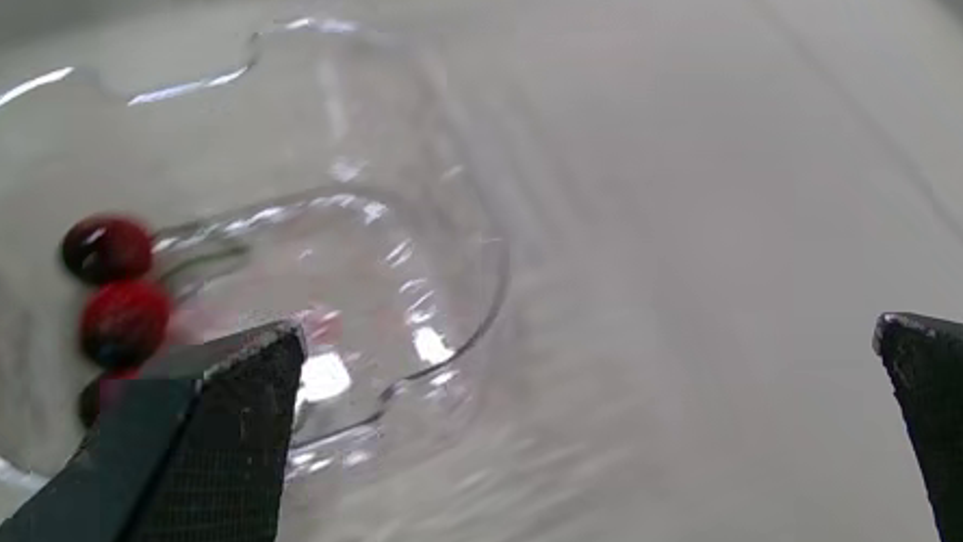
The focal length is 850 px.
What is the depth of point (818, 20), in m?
0.43
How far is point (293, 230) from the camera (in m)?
0.34
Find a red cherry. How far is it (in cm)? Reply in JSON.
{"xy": [109, 248], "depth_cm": 30.1}
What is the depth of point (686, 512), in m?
0.28
